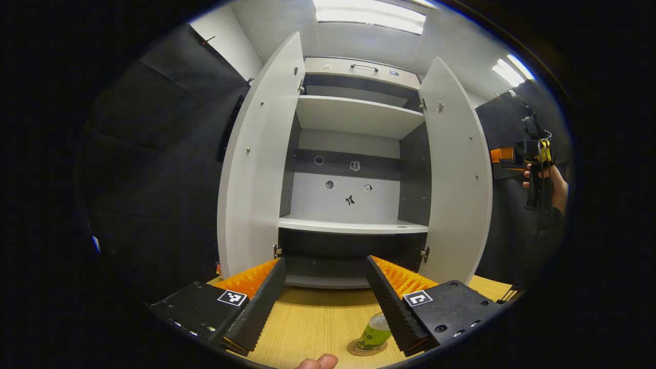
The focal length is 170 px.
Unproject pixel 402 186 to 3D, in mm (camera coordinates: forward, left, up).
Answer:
(691, -315, 6)

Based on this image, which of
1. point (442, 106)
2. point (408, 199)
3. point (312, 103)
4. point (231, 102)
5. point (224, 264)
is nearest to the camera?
point (224, 264)

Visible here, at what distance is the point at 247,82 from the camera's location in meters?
1.13

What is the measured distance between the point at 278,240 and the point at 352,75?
0.68 meters

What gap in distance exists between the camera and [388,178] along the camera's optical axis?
0.72 meters

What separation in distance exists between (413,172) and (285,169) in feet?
1.57

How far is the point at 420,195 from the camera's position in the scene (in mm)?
533

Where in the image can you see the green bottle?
[375,334]

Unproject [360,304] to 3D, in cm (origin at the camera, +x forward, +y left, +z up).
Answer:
(43.1, -9.9, -46.2)

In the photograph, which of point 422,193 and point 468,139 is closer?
point 468,139

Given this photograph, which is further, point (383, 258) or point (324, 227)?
point (383, 258)

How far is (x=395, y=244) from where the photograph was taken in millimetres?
666

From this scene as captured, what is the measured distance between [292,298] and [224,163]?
0.55m

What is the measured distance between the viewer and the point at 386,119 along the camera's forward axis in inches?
21.86

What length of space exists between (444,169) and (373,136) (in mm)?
414

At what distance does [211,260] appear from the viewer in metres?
0.74

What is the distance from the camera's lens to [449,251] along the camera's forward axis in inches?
12.73

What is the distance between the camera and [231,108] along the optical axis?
99.1 centimetres
